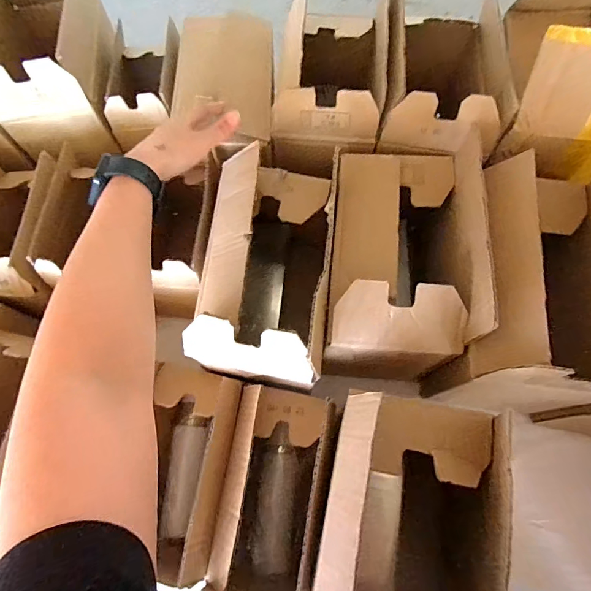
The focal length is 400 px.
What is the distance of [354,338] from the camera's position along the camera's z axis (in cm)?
38.2

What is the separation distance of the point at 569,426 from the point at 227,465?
39.8 cm

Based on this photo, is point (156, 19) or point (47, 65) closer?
point (47, 65)

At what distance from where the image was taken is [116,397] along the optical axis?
23.4 centimetres

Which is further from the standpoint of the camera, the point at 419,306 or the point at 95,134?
the point at 95,134

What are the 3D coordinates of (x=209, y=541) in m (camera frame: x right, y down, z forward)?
(-0.078, 0.221, 0.360)

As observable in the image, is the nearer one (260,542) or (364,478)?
(364,478)

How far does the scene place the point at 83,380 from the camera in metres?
0.22

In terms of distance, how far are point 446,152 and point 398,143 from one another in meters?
0.06

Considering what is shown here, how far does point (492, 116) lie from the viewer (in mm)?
422

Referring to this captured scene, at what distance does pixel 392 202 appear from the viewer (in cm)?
42.8

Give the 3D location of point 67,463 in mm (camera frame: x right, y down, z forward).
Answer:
(-112, 83, 193)

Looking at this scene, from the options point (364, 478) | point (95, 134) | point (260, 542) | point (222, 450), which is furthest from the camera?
point (95, 134)

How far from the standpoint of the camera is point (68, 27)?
483 mm

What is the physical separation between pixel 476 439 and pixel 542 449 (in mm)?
216

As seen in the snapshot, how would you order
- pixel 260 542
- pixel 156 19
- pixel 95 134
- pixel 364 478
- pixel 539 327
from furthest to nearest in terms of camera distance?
pixel 156 19
pixel 95 134
pixel 260 542
pixel 539 327
pixel 364 478

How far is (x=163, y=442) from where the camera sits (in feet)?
1.53

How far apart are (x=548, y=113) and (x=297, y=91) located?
259 mm

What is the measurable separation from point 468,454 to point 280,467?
0.21 meters

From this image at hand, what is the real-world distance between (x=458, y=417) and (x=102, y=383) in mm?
287

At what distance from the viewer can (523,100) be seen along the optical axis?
406 millimetres

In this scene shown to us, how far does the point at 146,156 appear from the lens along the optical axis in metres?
0.35

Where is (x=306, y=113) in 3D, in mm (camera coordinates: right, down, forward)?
(13, -210, 454)
